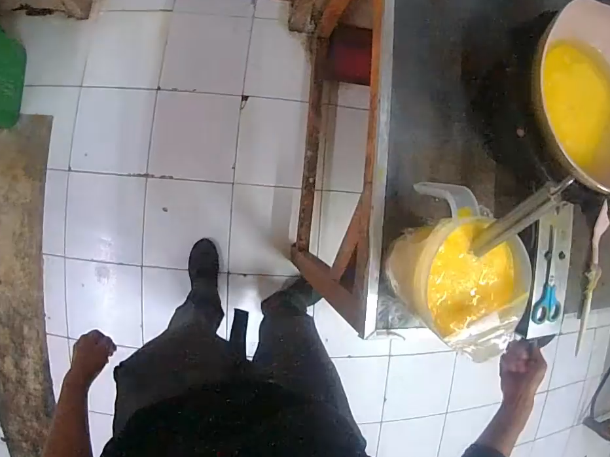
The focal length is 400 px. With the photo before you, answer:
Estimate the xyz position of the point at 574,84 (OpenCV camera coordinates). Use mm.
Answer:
(402, -209, 475)

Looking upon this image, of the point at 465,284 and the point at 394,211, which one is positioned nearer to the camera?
the point at 465,284

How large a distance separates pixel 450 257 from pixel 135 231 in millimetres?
1125

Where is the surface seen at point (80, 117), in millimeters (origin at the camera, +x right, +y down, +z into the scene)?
(-806, -375, 1235)

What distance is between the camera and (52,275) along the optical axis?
125.2 centimetres

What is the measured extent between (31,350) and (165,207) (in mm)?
794

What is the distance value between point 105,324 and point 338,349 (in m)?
0.845

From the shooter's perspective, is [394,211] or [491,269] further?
[394,211]

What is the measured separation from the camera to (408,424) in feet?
4.867

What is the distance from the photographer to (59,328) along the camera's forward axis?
1.242 meters

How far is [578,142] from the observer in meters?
0.487

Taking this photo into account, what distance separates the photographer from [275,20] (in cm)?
133.1

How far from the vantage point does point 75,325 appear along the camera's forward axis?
4.132ft

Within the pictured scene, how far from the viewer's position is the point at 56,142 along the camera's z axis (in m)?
1.217

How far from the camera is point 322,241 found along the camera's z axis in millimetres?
1381

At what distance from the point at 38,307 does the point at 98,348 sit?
0.879m

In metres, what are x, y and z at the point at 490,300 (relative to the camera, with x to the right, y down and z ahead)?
(0.222, 0.091, 0.446)

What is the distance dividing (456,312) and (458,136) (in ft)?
0.974

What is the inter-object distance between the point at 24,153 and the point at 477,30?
1.475m

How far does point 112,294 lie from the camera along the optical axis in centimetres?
128.2
